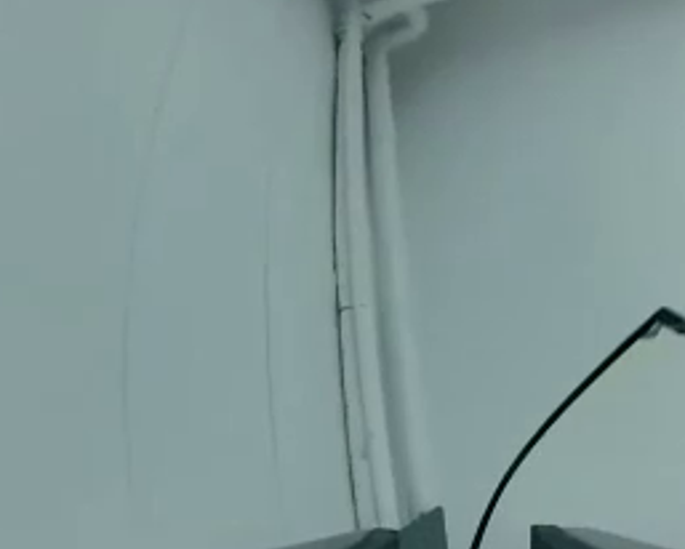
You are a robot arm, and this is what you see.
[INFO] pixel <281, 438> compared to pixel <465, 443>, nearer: pixel <281, 438>
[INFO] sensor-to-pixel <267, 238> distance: 990 millimetres
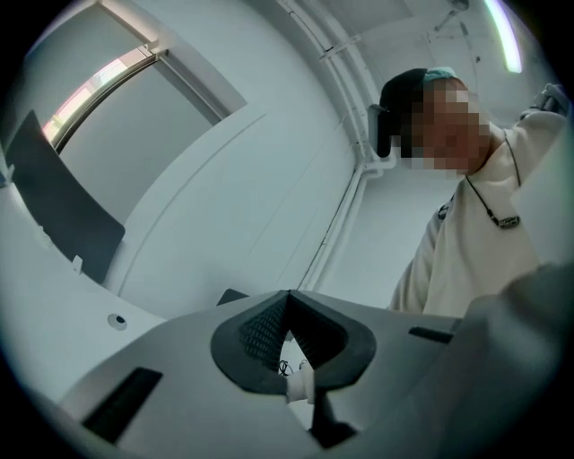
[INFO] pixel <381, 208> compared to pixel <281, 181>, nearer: pixel <281, 181>
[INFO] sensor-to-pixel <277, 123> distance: 743 millimetres
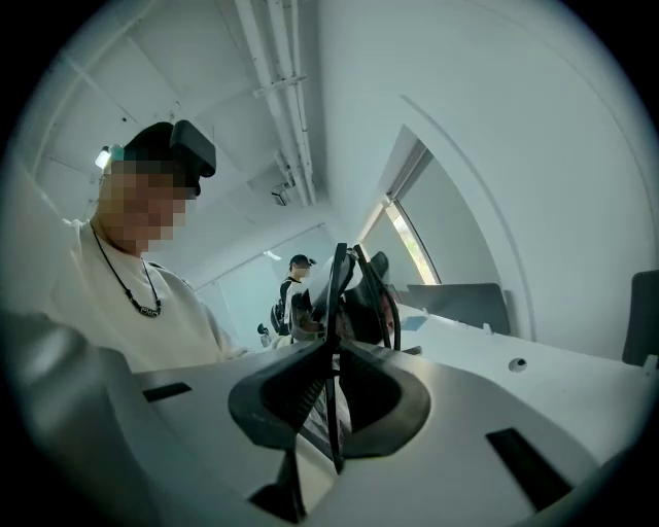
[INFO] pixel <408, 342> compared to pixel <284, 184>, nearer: pixel <408, 342>
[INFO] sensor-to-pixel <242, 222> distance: 2545 millimetres
